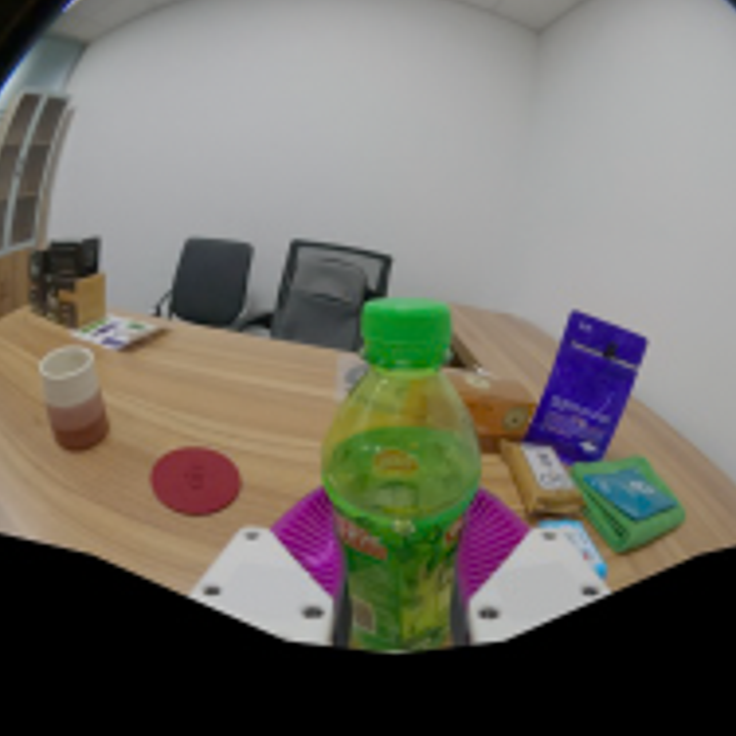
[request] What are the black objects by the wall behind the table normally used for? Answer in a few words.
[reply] Sitting on
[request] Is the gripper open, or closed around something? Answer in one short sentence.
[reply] The gripper is closed around a bottle.
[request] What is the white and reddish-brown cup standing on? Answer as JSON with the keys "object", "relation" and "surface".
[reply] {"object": "cup", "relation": "on", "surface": "wooden table"}
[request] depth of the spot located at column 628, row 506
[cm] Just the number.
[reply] 25.0
